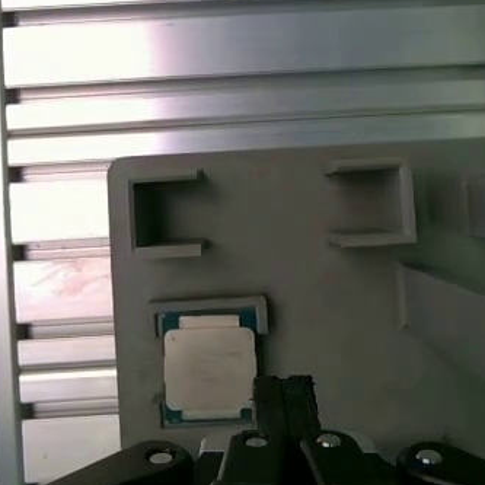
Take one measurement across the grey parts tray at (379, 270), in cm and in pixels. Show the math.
Physical span ≈ 14.8 cm
Opposite edges: (360, 146), (374, 441)
Span in the image = √((374 - 360)² + (441 - 146)²) = 295 px
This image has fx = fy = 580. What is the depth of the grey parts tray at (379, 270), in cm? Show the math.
Depth = focal length · physical span / span in the image = 580 · 14.8 / 295 = 29.1 cm
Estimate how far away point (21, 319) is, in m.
0.291
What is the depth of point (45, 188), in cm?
29.3
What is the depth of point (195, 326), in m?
0.272
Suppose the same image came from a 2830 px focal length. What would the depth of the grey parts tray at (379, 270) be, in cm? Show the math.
Depth = focal length · physical span / span in the image = 2830 · 14.8 / 295 = 142.0 cm
